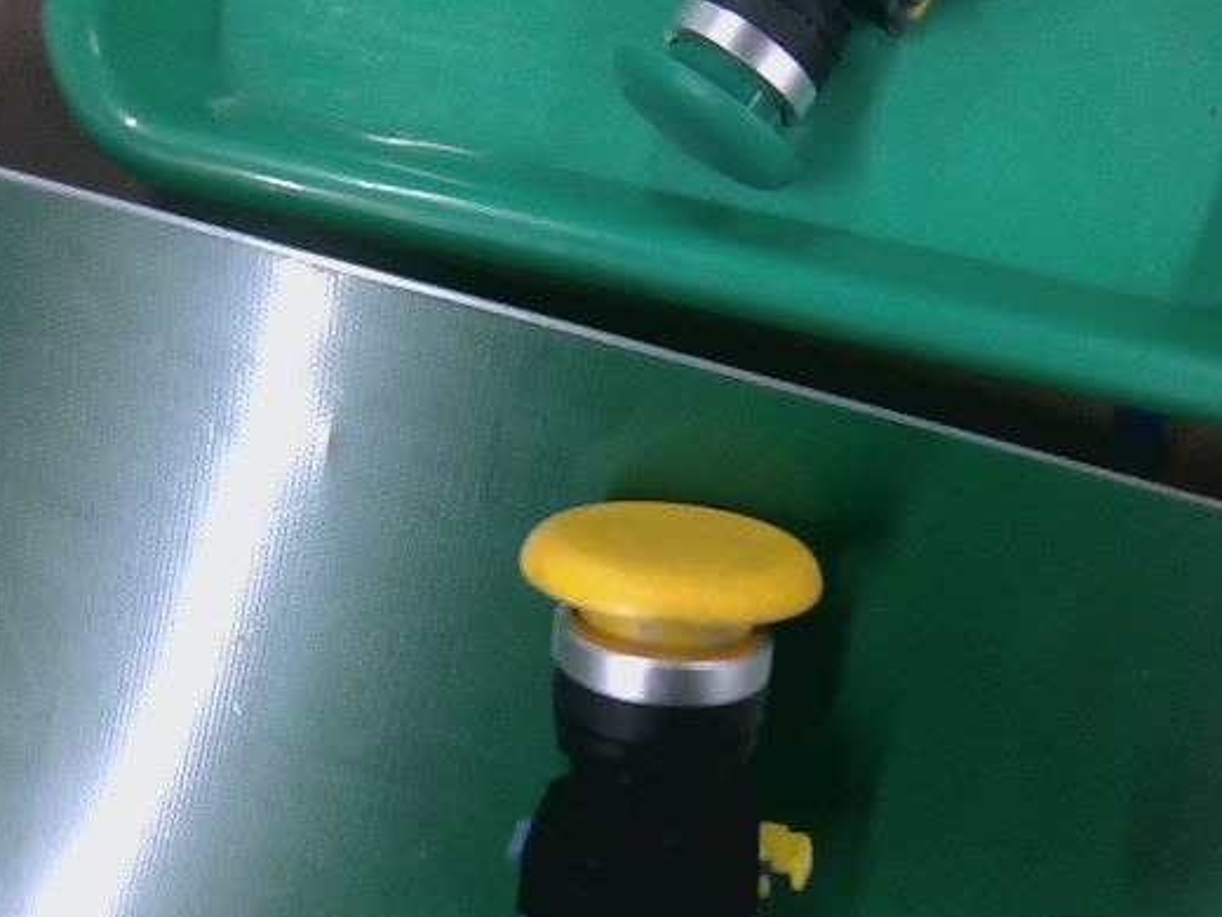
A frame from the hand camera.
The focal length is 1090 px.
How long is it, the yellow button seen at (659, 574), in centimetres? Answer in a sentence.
I make the yellow button seen at (659, 574) about 3.8 centimetres.

